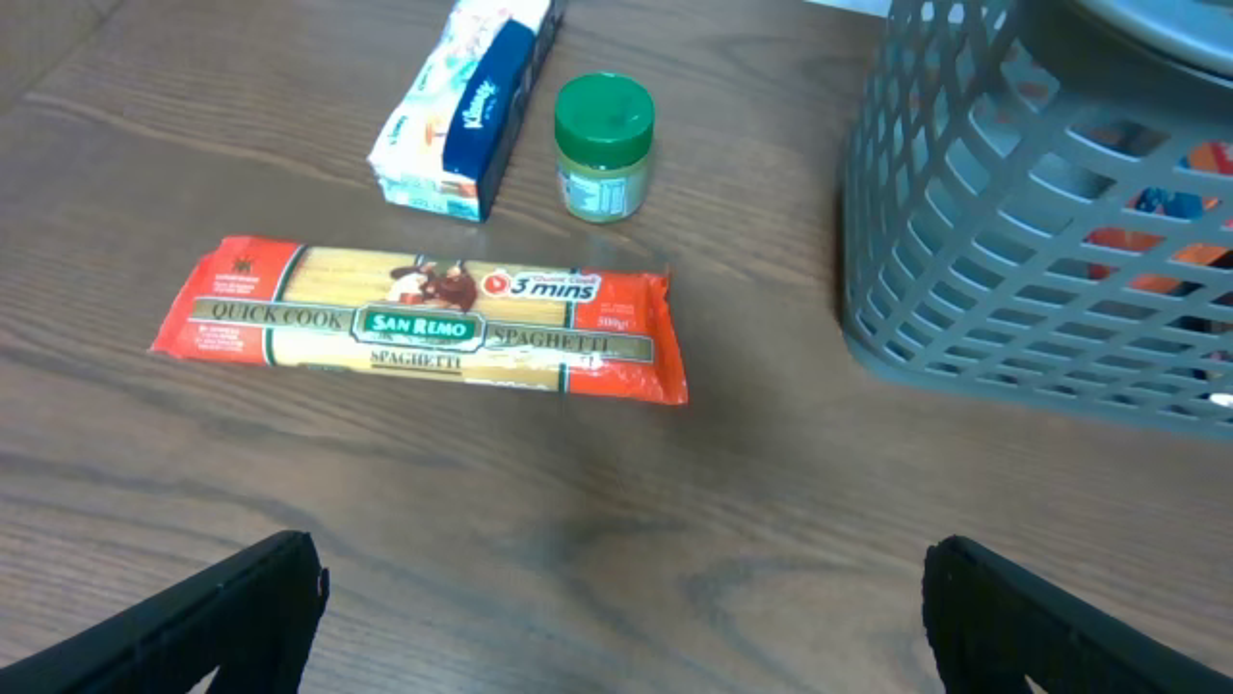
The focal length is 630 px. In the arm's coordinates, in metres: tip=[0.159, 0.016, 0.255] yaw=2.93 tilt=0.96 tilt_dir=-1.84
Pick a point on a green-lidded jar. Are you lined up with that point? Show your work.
Green-lidded jar: pixel (605, 106)
Spot straight below the gripper: (578, 654)
Offset right in the image ≈ 0.002 m
Offset up in the image ≈ 0.313 m
Image right, in the arm's axes = (cos(yaw), sin(yaw)) = (cos(2.93), sin(2.93)) = (-0.978, 0.210)
Image up, in the arm's axes = (-sin(yaw), cos(yaw)) = (-0.210, -0.978)
Move = offset right × image right + offset up × image up = 0.002 × (-0.978, 0.210) + 0.313 × (-0.210, -0.978) = (-0.068, -0.306) m
Target = tip + move = (0.159, 0.016) + (-0.068, -0.306) = (0.091, -0.290) m
Distance to move = √((-0.068)² + (-0.306)²) = 0.313 m
Lined up (within 0.02 m)? 0.313 ≥ 0.02, so no
